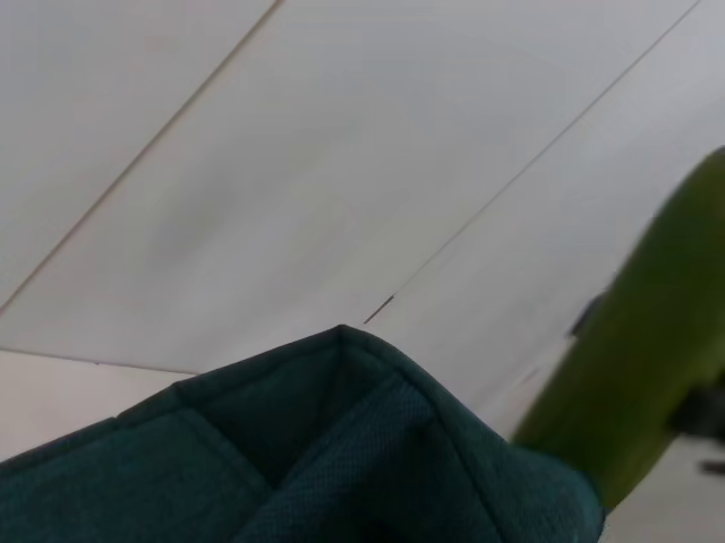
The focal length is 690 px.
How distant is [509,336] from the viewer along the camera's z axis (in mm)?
1051

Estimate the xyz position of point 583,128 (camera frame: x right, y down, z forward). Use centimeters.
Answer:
(22.0, -14.1, 67.0)

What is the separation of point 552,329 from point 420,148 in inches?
28.96

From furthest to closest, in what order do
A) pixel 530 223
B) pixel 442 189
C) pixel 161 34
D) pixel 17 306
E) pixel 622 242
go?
pixel 622 242 → pixel 530 223 → pixel 442 189 → pixel 17 306 → pixel 161 34

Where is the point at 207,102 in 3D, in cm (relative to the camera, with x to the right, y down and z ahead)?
(-8.0, -9.3, 37.5)

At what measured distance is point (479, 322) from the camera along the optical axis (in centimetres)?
92.3

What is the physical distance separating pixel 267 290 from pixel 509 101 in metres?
0.24

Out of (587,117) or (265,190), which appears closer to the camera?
(265,190)

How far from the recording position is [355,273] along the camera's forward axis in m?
0.61

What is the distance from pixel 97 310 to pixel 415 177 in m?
0.26

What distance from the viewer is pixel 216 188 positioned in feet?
1.40

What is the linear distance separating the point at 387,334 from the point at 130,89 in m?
0.47

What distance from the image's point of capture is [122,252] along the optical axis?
42.2 cm

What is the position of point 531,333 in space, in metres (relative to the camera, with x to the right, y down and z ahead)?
(0.283, 0.094, 1.111)

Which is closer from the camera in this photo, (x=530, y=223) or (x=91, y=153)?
(x=91, y=153)

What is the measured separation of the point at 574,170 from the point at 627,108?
7.8 cm

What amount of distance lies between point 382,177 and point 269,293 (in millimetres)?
130

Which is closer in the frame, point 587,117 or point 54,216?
point 54,216

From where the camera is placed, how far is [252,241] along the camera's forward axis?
0.49 metres

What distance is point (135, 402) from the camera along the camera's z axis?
505 mm

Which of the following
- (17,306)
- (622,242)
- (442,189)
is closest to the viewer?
(17,306)

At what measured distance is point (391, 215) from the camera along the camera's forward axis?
0.57 m

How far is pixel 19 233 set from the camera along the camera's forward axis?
36.7 centimetres
